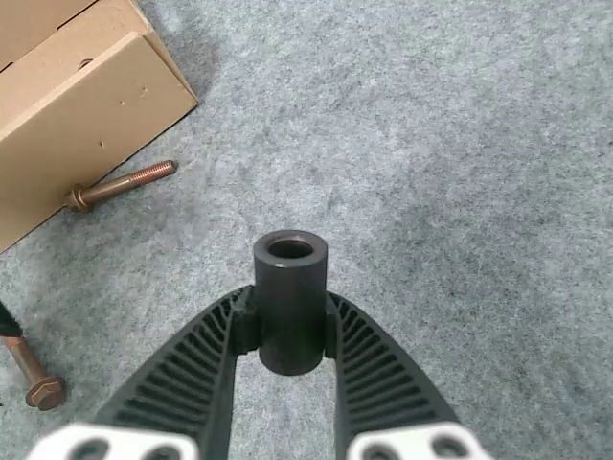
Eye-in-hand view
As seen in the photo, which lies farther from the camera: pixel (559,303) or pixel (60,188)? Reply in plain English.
It's pixel (60,188).
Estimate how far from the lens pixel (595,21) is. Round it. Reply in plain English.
Pixel (595,21) sits about 25 cm away.
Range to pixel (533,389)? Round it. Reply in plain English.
About 19 cm from the camera.
